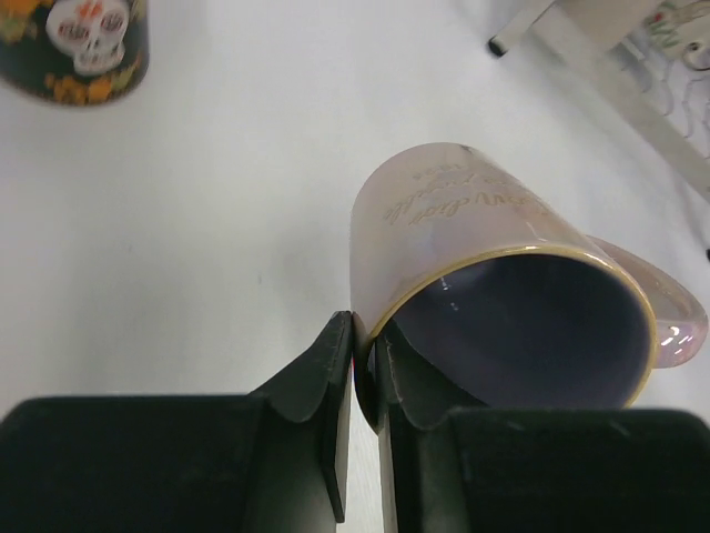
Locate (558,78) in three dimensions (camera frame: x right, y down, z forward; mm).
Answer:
(239, -228, 518)

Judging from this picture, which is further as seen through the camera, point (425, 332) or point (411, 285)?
point (425, 332)

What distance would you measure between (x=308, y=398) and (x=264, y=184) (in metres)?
0.27

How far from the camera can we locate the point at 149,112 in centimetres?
31.0

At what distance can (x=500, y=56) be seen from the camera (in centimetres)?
48.1

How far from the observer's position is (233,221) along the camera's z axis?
0.31m

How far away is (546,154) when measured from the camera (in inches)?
18.45

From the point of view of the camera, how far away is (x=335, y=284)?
32.9 cm

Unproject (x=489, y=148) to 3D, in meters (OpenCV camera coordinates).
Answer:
(0.130, -0.120, 0.437)

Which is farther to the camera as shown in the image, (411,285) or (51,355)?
(51,355)

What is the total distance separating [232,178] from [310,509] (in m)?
0.28

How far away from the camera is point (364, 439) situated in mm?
305

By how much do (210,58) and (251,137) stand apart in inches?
2.88

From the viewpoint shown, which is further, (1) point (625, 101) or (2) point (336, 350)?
(1) point (625, 101)

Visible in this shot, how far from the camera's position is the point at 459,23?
1.549 ft

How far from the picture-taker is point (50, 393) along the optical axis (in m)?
0.24

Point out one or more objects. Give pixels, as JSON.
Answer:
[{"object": "pinkish mug", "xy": [488, 255]}]

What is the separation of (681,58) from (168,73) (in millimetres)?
584
